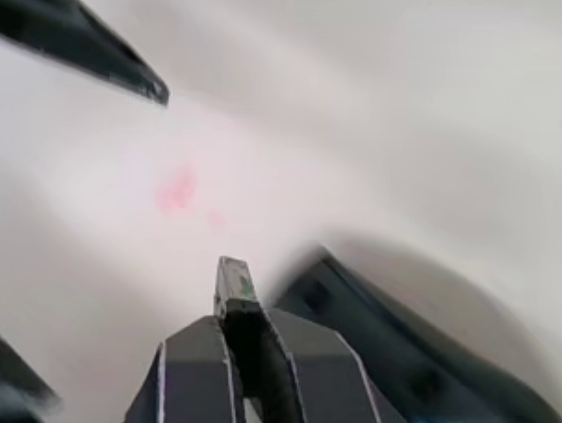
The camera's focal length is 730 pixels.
Between the receiver at x=234, y=288 and the spot at x=394, y=275, what's the distance? 12.7 centimeters
Depth of the receiver at x=234, y=288 from the viewer? 10.6 centimeters
Which one is less deep in the scene, the spot at x=464, y=299 or the spot at x=60, y=34? the spot at x=60, y=34
Say the depth of the spot at x=483, y=368. 19.8 centimeters
Tell me which of the spot at x=394, y=275 and the spot at x=180, y=418 sits nearer to the lens. the spot at x=180, y=418
